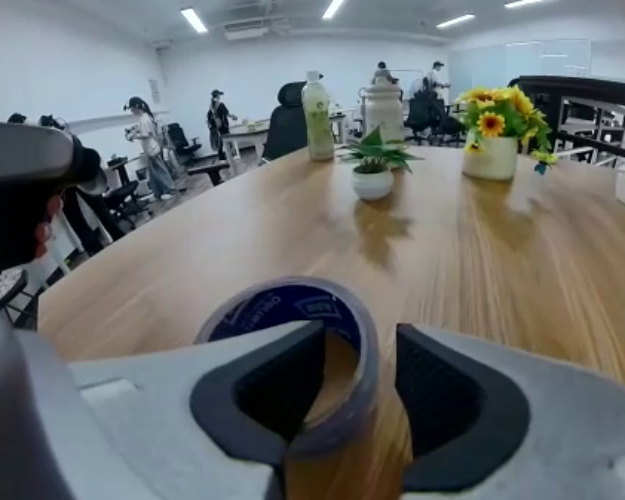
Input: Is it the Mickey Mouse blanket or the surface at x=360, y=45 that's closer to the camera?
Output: not found
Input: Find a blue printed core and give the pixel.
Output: x=281, y=313
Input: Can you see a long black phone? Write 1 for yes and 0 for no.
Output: 0
